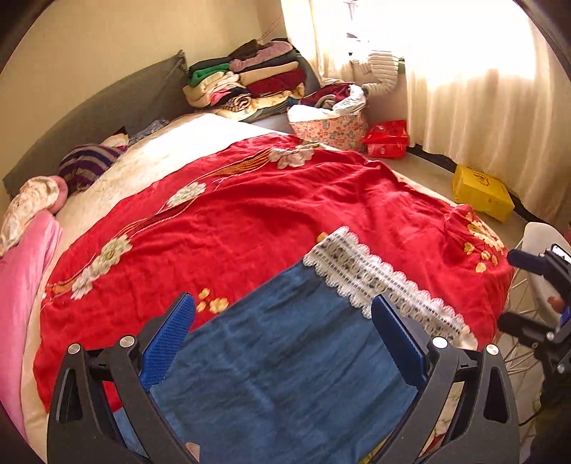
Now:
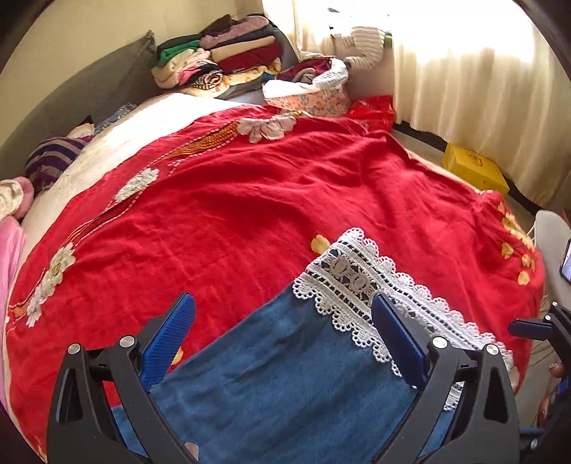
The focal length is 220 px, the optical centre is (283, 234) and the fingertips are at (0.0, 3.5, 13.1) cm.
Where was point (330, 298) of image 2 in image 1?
[324, 266]
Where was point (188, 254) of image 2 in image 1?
[234, 244]
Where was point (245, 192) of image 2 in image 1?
[276, 204]
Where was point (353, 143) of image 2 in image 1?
[354, 171]
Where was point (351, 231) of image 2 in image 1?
[341, 228]
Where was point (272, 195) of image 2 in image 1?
[294, 207]
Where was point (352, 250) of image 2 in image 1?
[339, 238]
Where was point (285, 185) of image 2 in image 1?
[303, 200]
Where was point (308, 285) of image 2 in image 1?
[312, 258]
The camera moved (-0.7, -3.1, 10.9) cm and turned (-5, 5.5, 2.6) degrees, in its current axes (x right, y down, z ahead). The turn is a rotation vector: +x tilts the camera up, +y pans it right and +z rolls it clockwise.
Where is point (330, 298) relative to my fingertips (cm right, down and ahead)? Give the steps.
Match in image 1: (324, 266)
Lens distortion: small
Corrected for the turn = (324, 266) rotated by (5, -5.5, -2.6) degrees = (303, 245)
Parallax in y = 245 - 298 = -53 px
Pixels from centre = 245 - 234 = 11 px
Depth = (focal length × move down - pixels from centre × move ahead) / parallax = (220 × (-3.1) - 11 × 10.9) / (-53) = (-682 - 119.9) / (-53) = -801.9 / (-53) = 15.1 cm
Right of the camera ≈ 3.4 cm
Down from the camera ≈ 4.6 cm
From the fingertips = (right, down, depth) - fingertips = (3.4, 4.6, 15.1) - (0.0, 3.5, 13.1) = (3.4, 1.1, 2.0) cm
Would the fingertips close on that exact spot? no
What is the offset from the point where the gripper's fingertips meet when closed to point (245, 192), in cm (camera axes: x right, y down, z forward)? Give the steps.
Match in image 1: (276, 204)
Lens distortion: small
Corrected for the turn = (276, 204) rotated by (5, -5.5, -2.6) degrees = (253, 185)
Parallax in x = 253 - 245 = 8 px, too small to triangulate
Depth by eye ≈ 23.7 cm
Right of the camera ≈ -4.2 cm
Down from the camera ≈ -4.7 cm
From the fingertips = (right, down, depth) - fingertips = (-4.2, -4.7, 23.7) - (0.0, 3.5, 13.1) = (-4.2, -8.2, 10.6) cm
Would the fingertips close on that exact spot? no
